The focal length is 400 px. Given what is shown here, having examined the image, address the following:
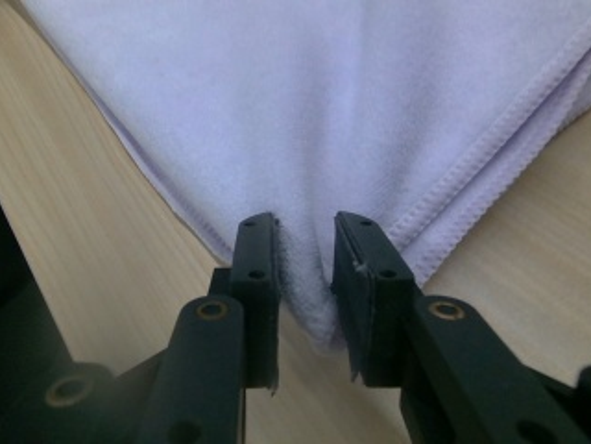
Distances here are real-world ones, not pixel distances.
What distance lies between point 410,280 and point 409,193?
0.157 ft

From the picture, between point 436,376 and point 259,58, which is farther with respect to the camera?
point 259,58

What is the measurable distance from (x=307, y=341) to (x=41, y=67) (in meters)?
0.230

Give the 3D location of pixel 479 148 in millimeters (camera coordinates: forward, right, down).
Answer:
(111, 49, -20)

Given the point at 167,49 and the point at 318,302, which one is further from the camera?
the point at 167,49

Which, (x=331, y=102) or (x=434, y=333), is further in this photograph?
(x=331, y=102)

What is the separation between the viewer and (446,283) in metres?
0.119

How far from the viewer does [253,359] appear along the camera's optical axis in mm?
77

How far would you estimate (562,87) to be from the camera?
0.388 feet

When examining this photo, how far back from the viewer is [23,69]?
23.1 centimetres

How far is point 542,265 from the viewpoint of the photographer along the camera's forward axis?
0.126 m

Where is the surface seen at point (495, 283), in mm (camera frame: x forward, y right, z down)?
(126, 61, 19)

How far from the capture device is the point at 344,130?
0.139m

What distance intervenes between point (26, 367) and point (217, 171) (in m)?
0.156

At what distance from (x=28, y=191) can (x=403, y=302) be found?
185 mm

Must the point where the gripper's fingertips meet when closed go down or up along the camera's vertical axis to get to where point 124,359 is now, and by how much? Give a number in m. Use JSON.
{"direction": "down", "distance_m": 0.040}

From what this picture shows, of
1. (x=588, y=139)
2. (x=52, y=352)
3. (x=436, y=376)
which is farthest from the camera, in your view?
(x=52, y=352)

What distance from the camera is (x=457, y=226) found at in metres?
0.109

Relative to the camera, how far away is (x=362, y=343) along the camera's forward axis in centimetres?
7.8

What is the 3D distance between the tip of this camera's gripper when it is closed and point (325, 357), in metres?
0.033

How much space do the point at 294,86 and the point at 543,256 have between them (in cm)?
10.1

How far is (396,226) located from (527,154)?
0.138 feet

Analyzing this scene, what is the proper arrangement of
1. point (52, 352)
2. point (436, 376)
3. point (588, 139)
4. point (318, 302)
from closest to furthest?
point (436, 376)
point (318, 302)
point (588, 139)
point (52, 352)

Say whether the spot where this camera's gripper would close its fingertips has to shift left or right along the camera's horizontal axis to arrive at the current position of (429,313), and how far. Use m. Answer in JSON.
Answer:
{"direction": "right", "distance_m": 0.022}

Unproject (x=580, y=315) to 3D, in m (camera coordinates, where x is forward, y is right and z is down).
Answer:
(0.117, 0.080, 0.026)

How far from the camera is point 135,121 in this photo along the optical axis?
171 mm

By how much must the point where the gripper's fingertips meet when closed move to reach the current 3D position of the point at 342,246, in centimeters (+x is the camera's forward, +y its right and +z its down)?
(-1.7, 1.0, -0.3)
